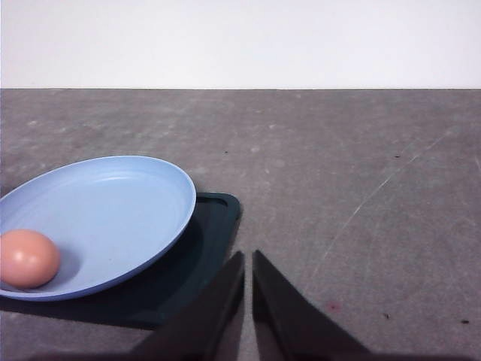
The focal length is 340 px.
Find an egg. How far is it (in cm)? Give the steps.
Location: (28, 258)
Edges: (30, 230), (30, 288)
Size in the image = 288 - 230 = 58 px
Actual size ~ 4.6 cm
Depth = focal length * actual size / size in the image = 340 * 4.6 / 58 = 27.0 cm
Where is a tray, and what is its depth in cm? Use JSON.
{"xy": [204, 256], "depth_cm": 29.7}
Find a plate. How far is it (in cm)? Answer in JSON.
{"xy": [121, 207], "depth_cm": 35.6}
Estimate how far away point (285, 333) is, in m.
0.071
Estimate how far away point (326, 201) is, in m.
0.364
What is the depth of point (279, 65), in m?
0.676
